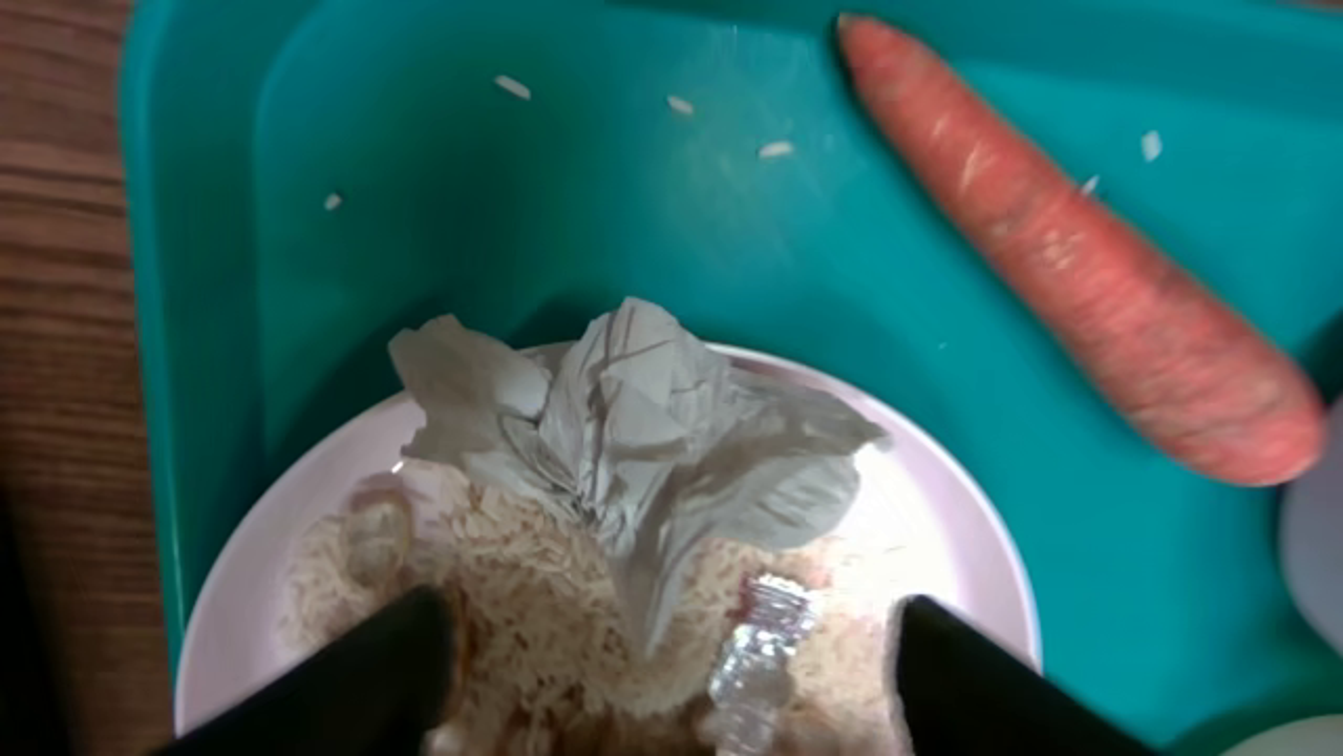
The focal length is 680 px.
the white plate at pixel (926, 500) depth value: 5.9 inches
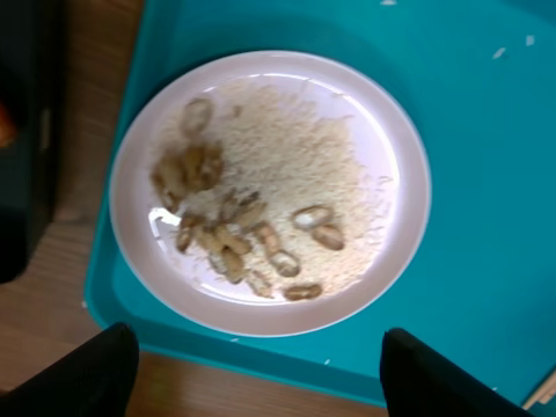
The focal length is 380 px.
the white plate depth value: 10.6 inches
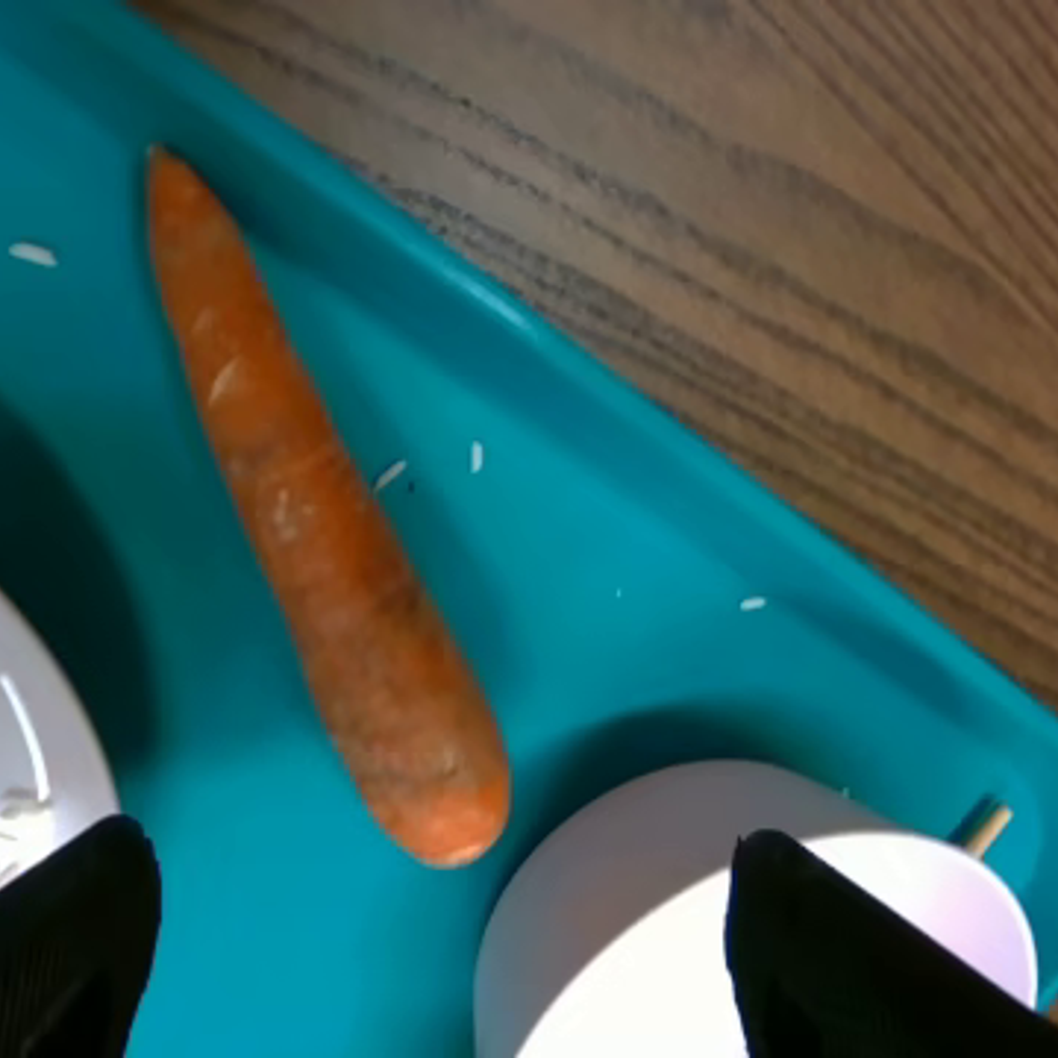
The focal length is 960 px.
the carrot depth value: 6.3 inches
